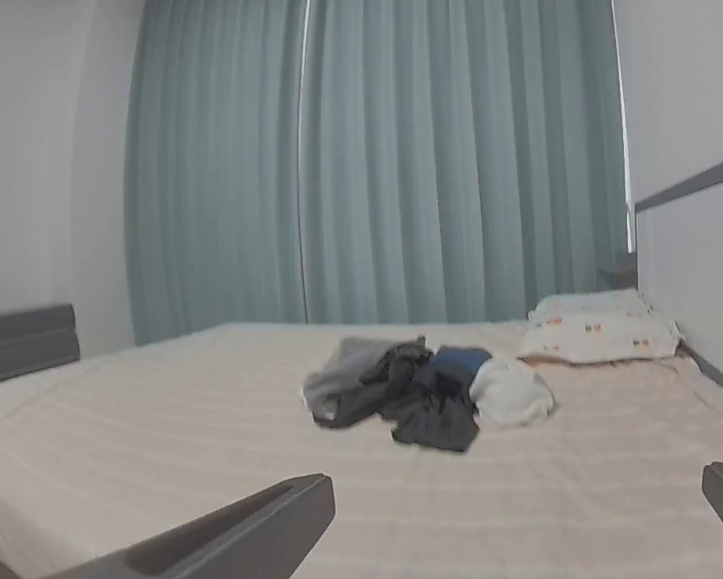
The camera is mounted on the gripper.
point (x=567, y=248) distance from viewpoint - 1.74 m
depth at point (x=428, y=1) - 1.87 m
depth reading for point (x=171, y=116) - 2.73 m
